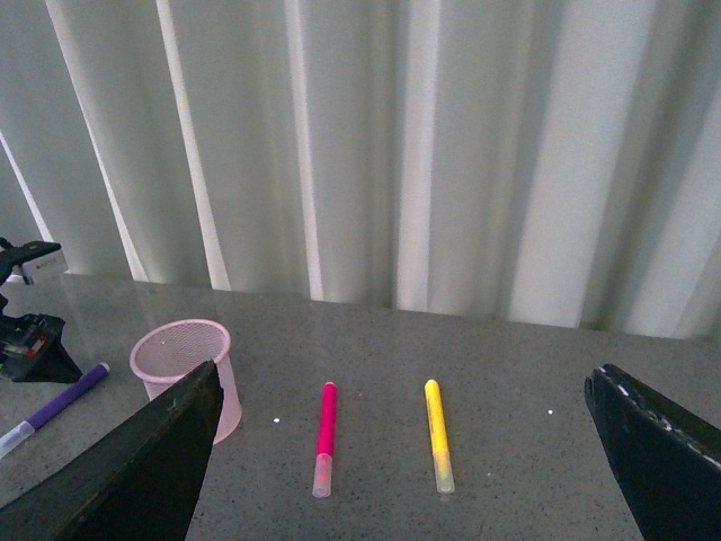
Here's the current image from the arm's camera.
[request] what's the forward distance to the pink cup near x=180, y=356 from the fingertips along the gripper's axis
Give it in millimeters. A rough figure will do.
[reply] 272 mm
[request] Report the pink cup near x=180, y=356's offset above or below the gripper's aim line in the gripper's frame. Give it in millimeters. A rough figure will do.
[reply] down 226 mm
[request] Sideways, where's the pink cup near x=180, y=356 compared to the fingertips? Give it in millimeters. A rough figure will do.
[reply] left 190 mm
